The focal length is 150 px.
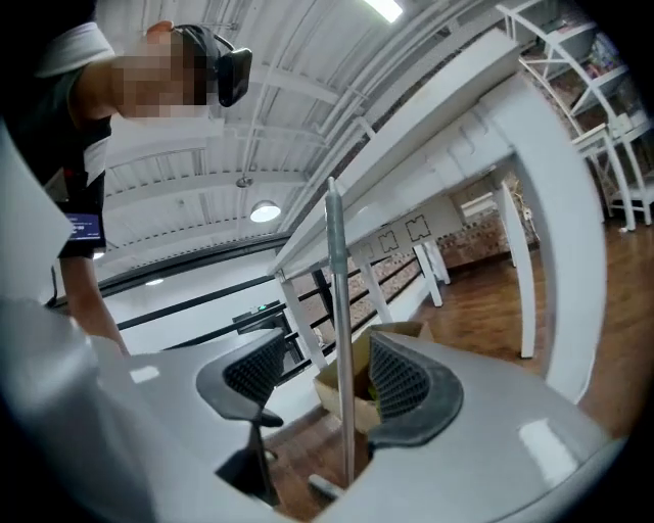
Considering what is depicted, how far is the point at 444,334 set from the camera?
747 mm

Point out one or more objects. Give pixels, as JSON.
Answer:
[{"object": "handle", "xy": [338, 336]}]

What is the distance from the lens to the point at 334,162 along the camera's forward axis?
2300mm

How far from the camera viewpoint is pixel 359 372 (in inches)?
23.91

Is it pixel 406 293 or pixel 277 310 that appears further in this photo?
pixel 406 293

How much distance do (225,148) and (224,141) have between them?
129 mm

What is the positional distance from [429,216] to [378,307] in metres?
0.632

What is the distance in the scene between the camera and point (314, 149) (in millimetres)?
2430

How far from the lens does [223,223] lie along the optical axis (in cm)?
339.7

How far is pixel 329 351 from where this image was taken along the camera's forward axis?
83.0 centimetres

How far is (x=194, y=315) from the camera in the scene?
369.6 centimetres

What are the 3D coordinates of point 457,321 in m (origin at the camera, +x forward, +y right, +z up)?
(0.782, 0.814, -0.389)

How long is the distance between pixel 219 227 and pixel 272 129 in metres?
2.847

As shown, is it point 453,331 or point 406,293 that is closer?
point 453,331

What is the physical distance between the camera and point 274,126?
1527mm

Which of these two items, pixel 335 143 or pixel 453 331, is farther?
pixel 335 143

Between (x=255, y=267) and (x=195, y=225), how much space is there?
2.721m

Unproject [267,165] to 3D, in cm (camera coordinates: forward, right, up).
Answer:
(237.5, -110.4, 167.3)
